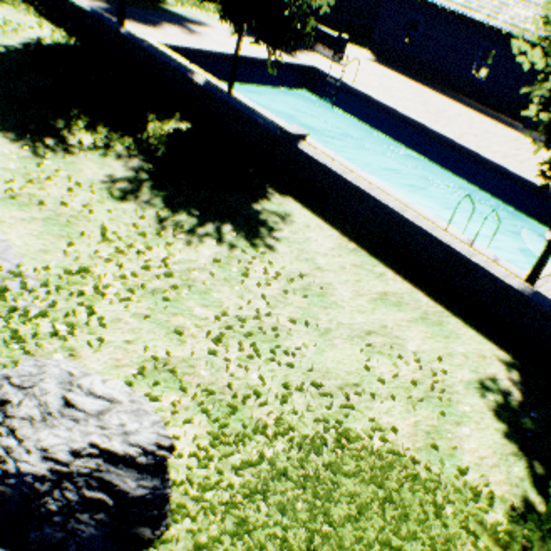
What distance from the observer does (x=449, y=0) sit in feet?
96.7

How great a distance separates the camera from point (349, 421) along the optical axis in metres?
5.84

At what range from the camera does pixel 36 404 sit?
445cm

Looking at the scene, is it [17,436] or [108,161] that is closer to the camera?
[17,436]

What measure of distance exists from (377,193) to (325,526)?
6.79 m

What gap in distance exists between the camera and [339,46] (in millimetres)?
26879

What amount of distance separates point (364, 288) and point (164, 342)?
3.58 meters

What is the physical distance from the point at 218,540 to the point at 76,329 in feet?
9.74

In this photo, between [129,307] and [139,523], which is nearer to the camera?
[139,523]

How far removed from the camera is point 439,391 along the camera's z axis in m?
6.72

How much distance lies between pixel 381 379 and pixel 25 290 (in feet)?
14.2

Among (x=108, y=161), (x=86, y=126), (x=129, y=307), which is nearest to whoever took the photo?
(x=129, y=307)

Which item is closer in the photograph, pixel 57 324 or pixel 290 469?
pixel 290 469

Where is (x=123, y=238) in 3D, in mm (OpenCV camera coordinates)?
(-2150, -479, 8033)

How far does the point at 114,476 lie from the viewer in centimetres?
401

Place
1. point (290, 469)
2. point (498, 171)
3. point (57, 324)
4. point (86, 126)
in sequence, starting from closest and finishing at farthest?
point (290, 469), point (57, 324), point (86, 126), point (498, 171)

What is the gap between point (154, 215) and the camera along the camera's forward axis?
8.89 metres

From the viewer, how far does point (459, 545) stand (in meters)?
4.71

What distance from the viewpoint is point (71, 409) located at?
14.4ft

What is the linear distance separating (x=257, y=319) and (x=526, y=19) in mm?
27014

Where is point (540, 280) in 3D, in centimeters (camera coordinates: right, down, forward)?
(550, 12, 1074)

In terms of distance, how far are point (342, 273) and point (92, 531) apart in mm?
5840

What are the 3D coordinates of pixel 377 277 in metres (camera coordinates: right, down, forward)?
(1.75, 0.06, 9.02)
